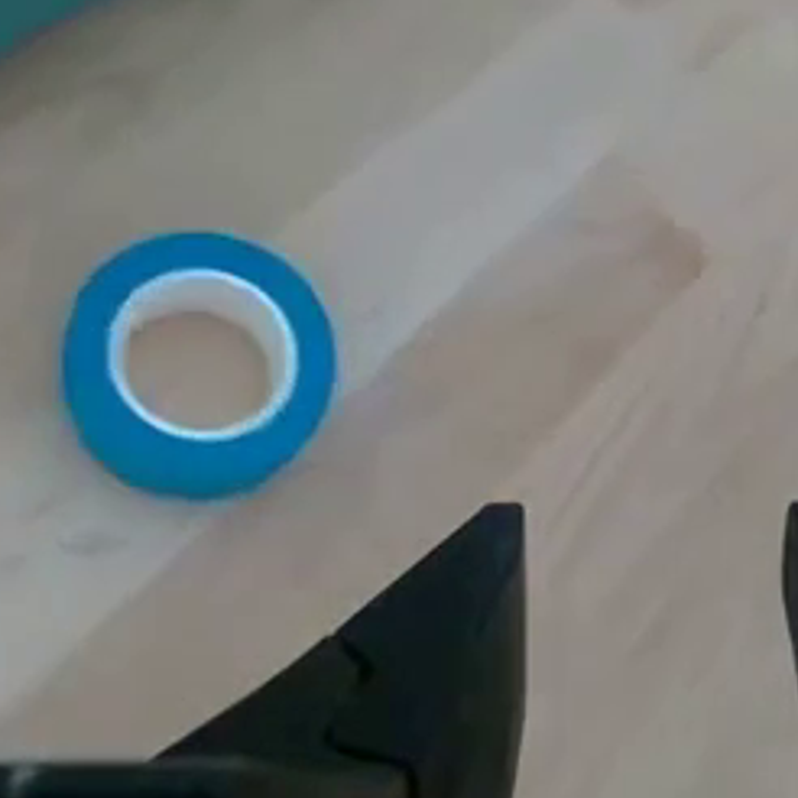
Give me the width of the blue tape roll, please. No need to be exact. Don't use digits.

six centimetres

